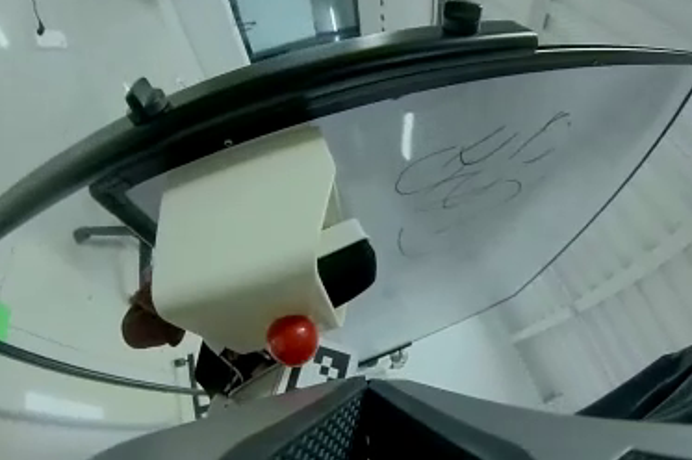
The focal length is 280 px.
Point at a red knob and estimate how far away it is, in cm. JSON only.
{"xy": [292, 340], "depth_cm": 14.9}
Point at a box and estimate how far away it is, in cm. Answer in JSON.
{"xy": [236, 240], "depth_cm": 12.7}
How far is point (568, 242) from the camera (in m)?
0.811
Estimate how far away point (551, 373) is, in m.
2.842
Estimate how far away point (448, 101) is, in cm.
19.9
